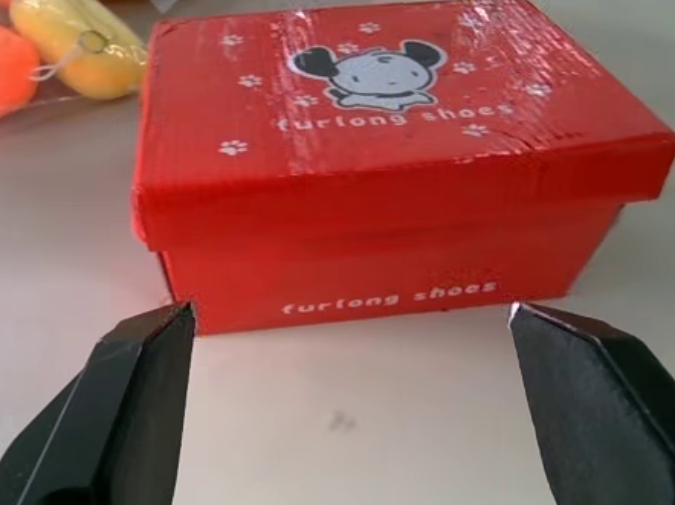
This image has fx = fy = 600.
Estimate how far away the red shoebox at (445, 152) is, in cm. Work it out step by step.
Real size ≈ 19.0 cm
Opposite edges: (134, 182), (672, 131)
Size in the image = √((672 − 134)² + (182 − 131)²) = 540 px
Depth = focal length × real size / size in the image = 600 × 19.0 / 540 = 21.1 cm
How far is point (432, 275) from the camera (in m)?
0.247
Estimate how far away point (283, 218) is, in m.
0.212
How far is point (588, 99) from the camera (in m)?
0.229
